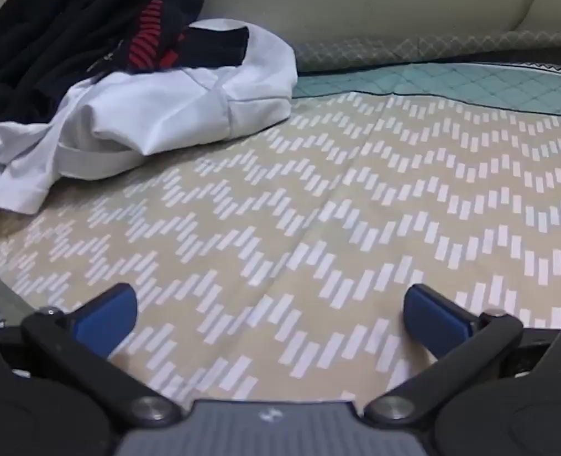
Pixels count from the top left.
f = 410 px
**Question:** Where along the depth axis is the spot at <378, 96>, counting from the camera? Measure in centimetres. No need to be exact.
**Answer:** 32 centimetres

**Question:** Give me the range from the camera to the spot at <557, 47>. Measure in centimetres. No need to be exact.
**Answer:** 31 centimetres

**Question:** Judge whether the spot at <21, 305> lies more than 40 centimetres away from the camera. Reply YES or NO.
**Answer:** NO

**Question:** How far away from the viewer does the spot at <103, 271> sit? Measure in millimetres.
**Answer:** 219 millimetres

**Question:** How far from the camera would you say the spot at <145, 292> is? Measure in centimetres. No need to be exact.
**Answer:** 20 centimetres

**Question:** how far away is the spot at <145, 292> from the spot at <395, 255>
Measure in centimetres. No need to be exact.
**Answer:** 12 centimetres

